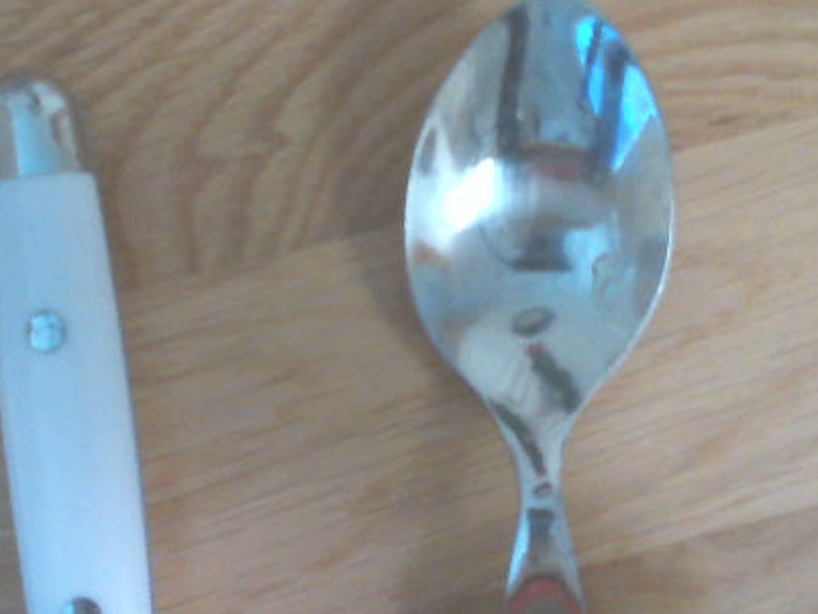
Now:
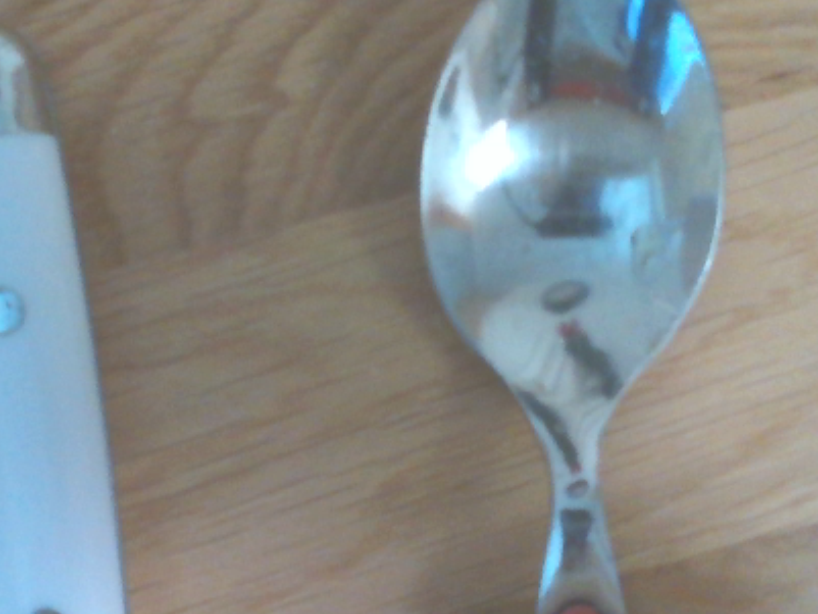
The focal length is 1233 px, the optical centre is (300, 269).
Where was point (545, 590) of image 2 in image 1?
[512, 582]
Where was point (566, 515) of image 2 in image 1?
[531, 514]
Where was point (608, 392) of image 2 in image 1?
[570, 405]
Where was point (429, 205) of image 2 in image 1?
[412, 242]
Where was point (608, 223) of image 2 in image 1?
[572, 256]
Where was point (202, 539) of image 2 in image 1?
[208, 536]
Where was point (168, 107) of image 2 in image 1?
[178, 146]
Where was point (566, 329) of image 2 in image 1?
[532, 350]
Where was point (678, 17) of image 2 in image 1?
[634, 74]
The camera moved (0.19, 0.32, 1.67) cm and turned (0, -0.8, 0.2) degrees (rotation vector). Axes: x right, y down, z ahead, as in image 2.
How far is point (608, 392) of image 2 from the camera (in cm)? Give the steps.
In image 1: (570, 405)
Lens distortion: small
Without the rotation = (570, 405) rotated by (0, 0.8, -0.2) degrees = (589, 404)
Shift in x = 589 - 608 = -19 px
Pixels from centre = 589 - 300 = 289 px
Depth = (focal length * move right - pixels from centre * move ahead) / shift = (1233 * 0.19 - 289 * 1.67) / (-19) = (234.27 - 482.63) / (-19) = -248.36 / (-19) = 13.1 cm
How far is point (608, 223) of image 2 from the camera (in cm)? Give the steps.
In image 1: (572, 256)
Lens distortion: small
Without the rotation = (572, 256) rotated by (0, 0.8, -0.2) degrees = (590, 255)
Shift in y = 255 - 223 = 32 px
Pixels from centre = 255 - 269 = -14 px
Depth = (focal length * move down - pixels from centre * move ahead) / shift = (1233 * 0.32 - (-14) * 1.67) / 32 = (394.56 - (-23.38)) / 32 = 417.94 / 32 = 13.1 cm
